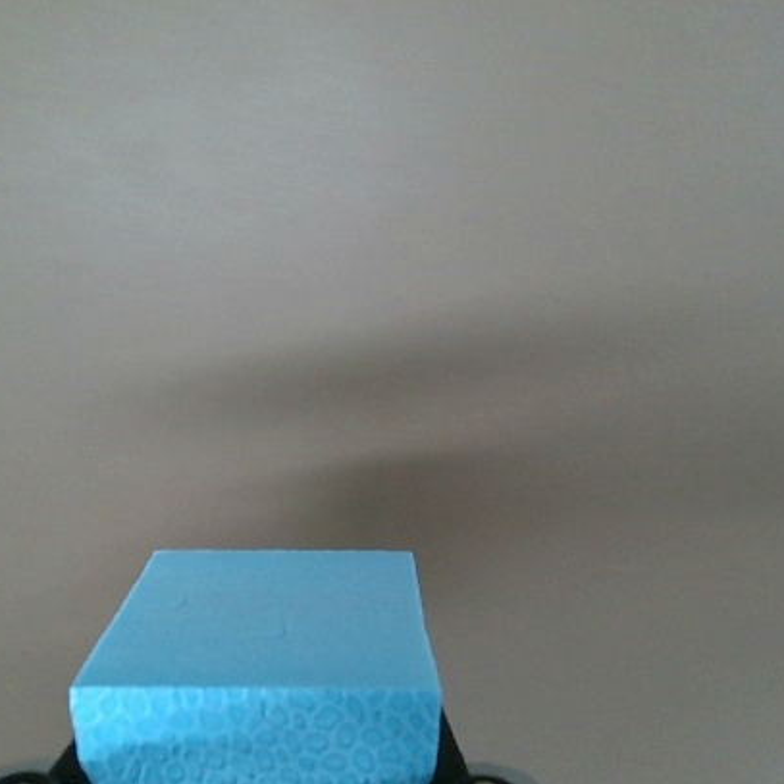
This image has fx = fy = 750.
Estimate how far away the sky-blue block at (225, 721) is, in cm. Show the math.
True span ≈ 5.7 cm
Opposite edges: (74, 721), (438, 721)
Span in the image = 438 − 74 = 364 px
Distance = focal length × true span / span in the image = 750 × 5.7 / 364 = 11.7 cm
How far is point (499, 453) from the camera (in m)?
0.359
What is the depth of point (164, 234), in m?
0.330
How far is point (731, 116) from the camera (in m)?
0.320
